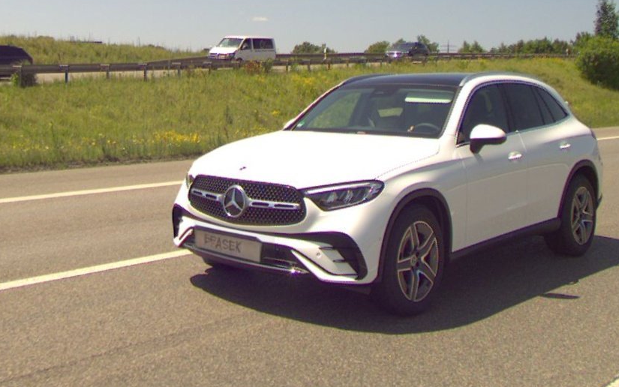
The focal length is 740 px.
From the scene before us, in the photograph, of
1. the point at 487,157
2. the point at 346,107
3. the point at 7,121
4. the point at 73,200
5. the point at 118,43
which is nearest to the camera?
the point at 487,157

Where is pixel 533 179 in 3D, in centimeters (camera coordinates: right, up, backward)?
(177, 14, -669)

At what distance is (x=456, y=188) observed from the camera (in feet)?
18.6

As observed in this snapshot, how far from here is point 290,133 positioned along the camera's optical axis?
6.56 meters

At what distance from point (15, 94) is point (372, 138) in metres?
18.4

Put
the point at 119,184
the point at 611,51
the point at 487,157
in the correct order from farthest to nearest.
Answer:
1. the point at 611,51
2. the point at 119,184
3. the point at 487,157

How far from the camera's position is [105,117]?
71.3 feet

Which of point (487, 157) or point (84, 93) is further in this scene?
point (84, 93)

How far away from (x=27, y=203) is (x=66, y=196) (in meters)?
0.68

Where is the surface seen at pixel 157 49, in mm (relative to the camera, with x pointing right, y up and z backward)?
(-9811, 8922, -47298)

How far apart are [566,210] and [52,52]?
36.1 metres

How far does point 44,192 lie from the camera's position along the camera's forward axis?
33.9ft

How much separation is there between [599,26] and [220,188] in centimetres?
7285

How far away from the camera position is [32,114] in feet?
65.3

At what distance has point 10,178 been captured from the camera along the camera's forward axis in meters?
11.7

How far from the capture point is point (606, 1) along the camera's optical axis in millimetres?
72376

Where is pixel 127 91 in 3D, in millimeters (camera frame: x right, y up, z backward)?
(-6130, 3260, -24630)

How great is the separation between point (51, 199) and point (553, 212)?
605cm

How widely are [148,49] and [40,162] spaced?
34.0 m

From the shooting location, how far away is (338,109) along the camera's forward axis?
23.4 ft

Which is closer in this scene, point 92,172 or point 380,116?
point 380,116

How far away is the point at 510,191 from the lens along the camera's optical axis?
6370 millimetres

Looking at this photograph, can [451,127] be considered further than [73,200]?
No
